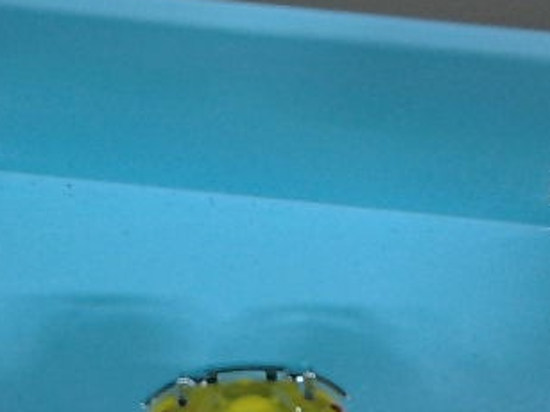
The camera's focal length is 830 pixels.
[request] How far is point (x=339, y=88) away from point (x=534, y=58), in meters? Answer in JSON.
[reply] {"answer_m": 0.035}
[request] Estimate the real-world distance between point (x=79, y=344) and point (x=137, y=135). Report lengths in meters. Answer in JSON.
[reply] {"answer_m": 0.060}
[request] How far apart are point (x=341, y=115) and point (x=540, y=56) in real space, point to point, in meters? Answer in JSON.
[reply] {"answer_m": 0.042}
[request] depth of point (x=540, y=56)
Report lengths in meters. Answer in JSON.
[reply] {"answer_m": 0.142}
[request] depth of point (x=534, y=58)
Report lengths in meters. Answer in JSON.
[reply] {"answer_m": 0.142}
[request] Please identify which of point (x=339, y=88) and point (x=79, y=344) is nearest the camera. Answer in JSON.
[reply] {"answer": "point (x=339, y=88)"}
